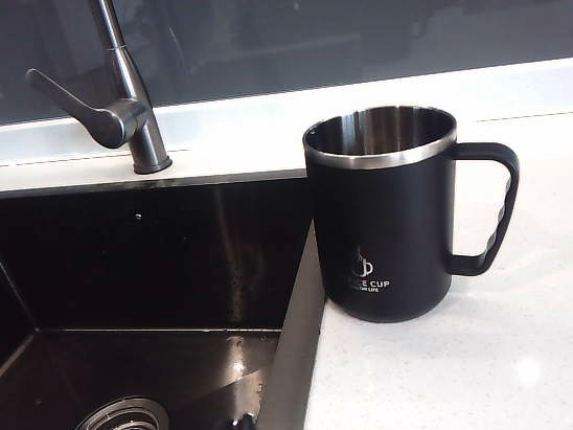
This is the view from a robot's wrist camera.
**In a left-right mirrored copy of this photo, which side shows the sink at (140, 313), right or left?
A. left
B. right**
B. right

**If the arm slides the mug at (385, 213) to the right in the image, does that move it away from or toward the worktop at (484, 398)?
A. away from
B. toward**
B. toward

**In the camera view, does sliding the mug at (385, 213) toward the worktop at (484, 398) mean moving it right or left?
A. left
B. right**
B. right

